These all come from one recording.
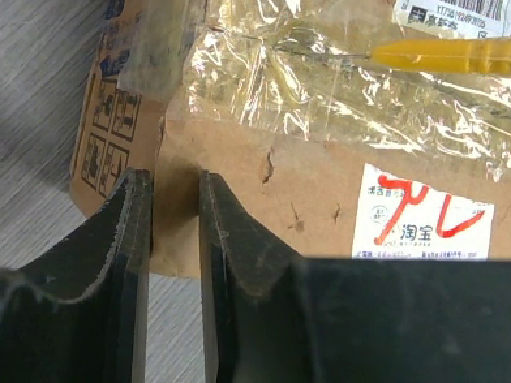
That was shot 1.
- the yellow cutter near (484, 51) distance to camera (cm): 11.5
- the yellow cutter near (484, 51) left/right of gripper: right
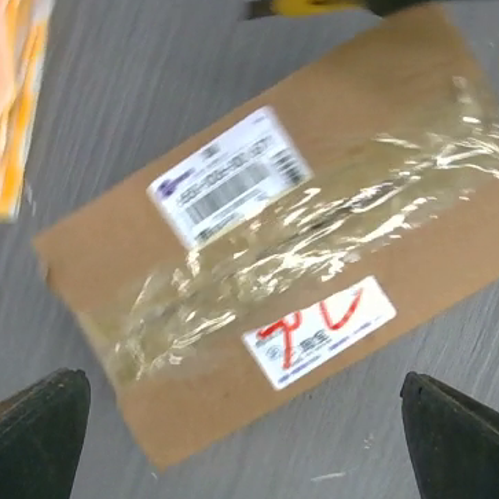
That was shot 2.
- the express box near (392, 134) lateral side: right
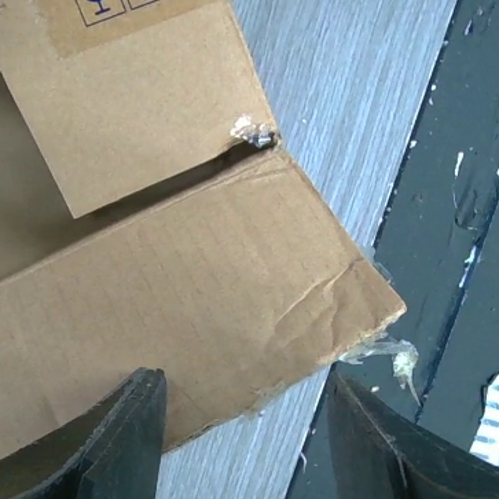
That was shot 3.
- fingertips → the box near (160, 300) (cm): 4.2
